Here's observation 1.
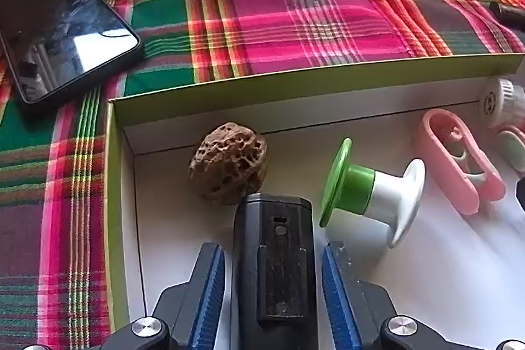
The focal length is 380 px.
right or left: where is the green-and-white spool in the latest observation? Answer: right
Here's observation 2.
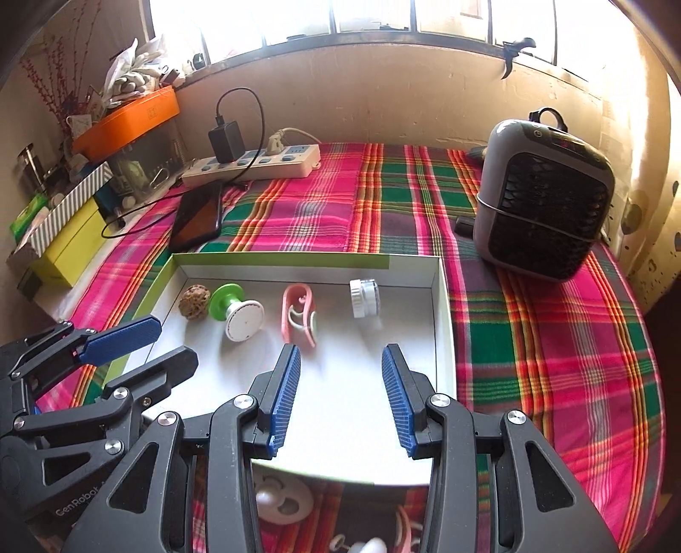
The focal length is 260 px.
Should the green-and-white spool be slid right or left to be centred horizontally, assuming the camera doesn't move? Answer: right
